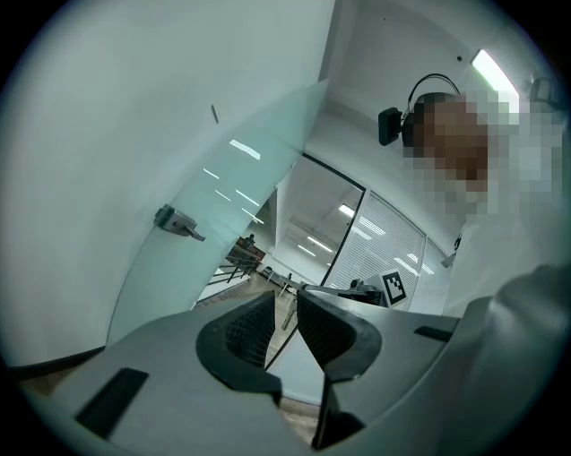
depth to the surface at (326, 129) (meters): 1.57
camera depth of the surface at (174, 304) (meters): 0.66
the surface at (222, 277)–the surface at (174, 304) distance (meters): 2.11
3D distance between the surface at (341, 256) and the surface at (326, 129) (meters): 1.67
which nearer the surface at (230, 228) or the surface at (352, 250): surface at (230, 228)
